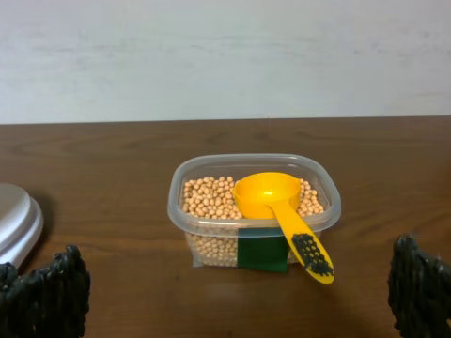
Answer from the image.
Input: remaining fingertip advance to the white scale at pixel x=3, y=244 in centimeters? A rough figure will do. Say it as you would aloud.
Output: Sixteen centimetres.
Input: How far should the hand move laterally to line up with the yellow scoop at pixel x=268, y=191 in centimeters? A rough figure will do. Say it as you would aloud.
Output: Four centimetres right.
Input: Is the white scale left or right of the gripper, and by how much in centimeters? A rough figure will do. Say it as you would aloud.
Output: Twenty-two centimetres left.
